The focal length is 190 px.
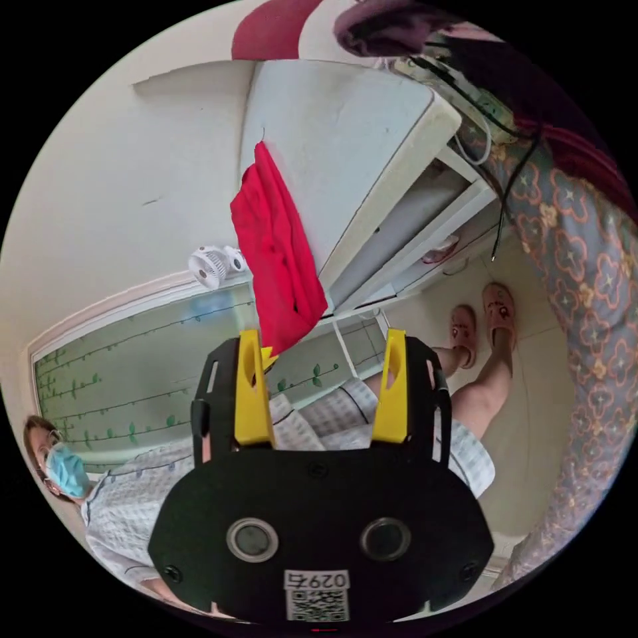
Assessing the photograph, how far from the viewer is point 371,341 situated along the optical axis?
1119 mm

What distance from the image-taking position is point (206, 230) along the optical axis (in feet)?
2.20

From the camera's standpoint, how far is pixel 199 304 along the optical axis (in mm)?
894

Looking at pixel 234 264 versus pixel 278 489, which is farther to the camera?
pixel 234 264

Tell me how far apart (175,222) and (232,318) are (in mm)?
547

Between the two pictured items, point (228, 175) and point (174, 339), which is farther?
point (174, 339)

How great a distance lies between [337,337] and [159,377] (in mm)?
1015

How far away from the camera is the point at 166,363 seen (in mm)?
763

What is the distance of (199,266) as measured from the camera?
0.67 meters

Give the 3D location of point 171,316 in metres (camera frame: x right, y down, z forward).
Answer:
(-0.807, -0.038, 0.824)

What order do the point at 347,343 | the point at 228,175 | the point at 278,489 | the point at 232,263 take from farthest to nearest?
the point at 347,343 → the point at 232,263 → the point at 228,175 → the point at 278,489

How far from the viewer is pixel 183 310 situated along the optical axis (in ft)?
2.81

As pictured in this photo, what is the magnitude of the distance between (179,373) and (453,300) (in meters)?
1.37

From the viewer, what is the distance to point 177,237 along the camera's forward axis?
622 mm

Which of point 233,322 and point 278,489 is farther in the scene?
point 233,322

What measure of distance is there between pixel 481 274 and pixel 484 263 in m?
0.05

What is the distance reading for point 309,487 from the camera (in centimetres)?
4.0

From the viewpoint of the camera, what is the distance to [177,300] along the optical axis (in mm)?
843

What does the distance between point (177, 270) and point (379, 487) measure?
113.5 centimetres

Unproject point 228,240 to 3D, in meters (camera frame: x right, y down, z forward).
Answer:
(-0.449, -0.401, 0.790)

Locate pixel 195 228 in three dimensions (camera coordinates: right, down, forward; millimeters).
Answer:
(-534, -402, 633)

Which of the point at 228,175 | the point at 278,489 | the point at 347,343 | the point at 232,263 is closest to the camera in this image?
the point at 278,489
